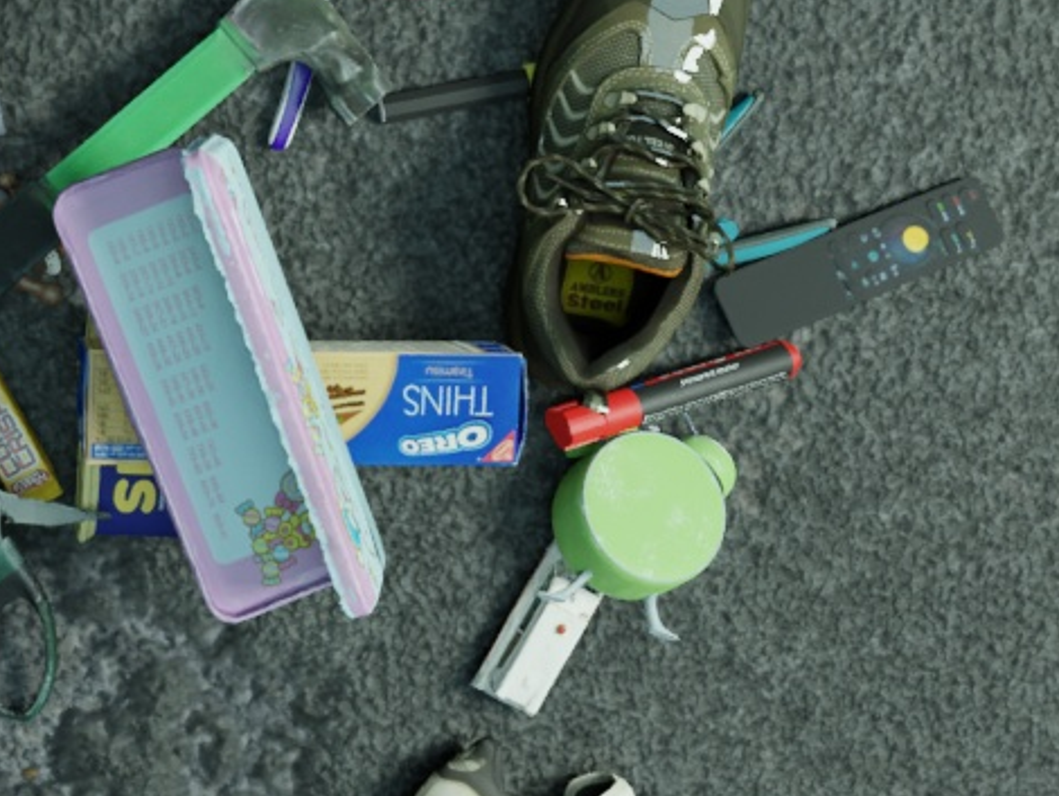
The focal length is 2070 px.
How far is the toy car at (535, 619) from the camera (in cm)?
107.5
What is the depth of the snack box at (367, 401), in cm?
97.1
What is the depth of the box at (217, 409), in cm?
88.7
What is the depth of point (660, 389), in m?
1.036
